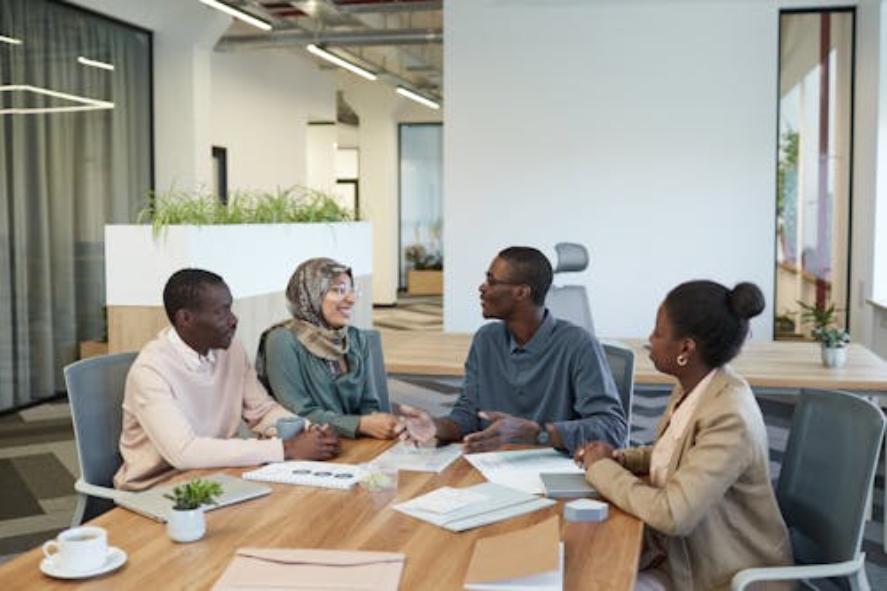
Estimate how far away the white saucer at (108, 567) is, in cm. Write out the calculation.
Opposite edges: (40, 571), (127, 559)
True size: about 15.1 cm
Size in the image = sqrt((127 - 40)^2 + (571 - 559)^2) = 88 px
Focal length: about 1030 px
Distance from the camera = focal length * true size / size in the image = 1030 * 15.1 / 88 = 176.7 cm
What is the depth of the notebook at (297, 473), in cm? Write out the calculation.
Opposite edges: (245, 471), (359, 482)
True size: about 27.1 cm
Size in the image = sqrt((359 - 245)^2 + (482 - 471)^2) = 115 px
Distance from the camera = focal length * true size / size in the image = 1030 * 27.1 / 115 = 242.7 cm
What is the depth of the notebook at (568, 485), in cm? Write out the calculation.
Opposite edges: (543, 492), (596, 491)
True size: about 11.9 cm
Size in the image = sqrt((596 - 543)^2 + (492 - 491)^2) = 53 px
Distance from the camera = focal length * true size / size in the image = 1030 * 11.9 / 53 = 231.3 cm
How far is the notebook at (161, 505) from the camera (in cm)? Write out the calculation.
Opposite edges: (126, 509), (266, 485)
True size: about 30.3 cm
Size in the image = sqrt((266 - 126)^2 + (509 - 485)^2) = 142 px
Distance from the camera = focal length * true size / size in the image = 1030 * 30.3 / 142 = 219.8 cm
